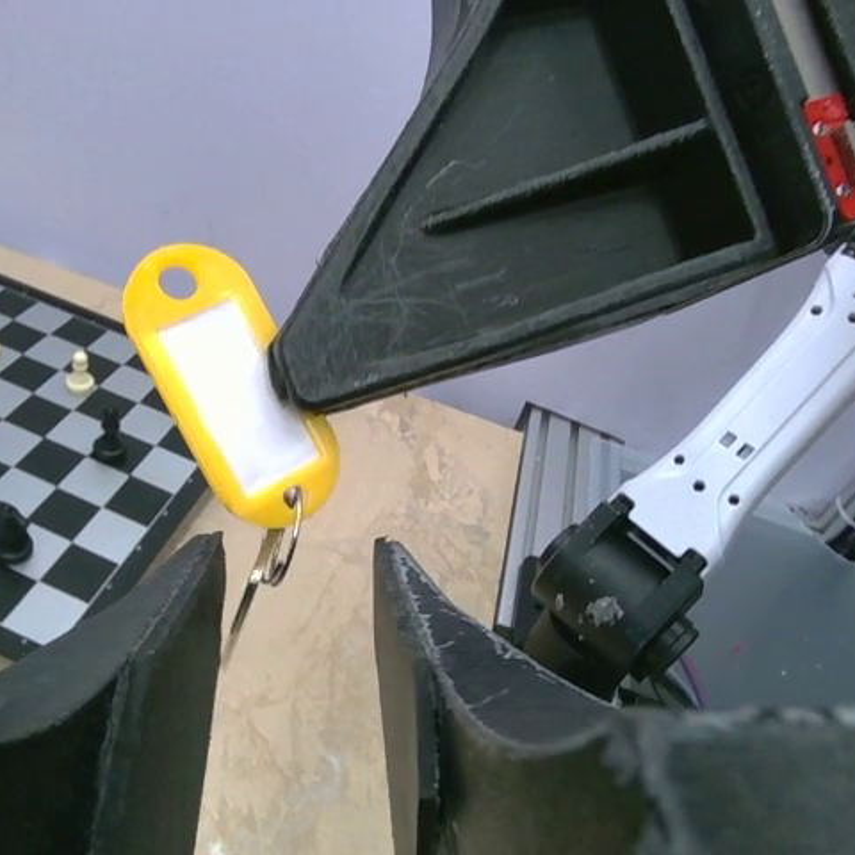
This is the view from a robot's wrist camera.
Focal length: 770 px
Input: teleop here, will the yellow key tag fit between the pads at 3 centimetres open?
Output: yes
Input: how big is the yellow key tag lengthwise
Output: 4.7 centimetres
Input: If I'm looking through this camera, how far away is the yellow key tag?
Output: 11.8 centimetres
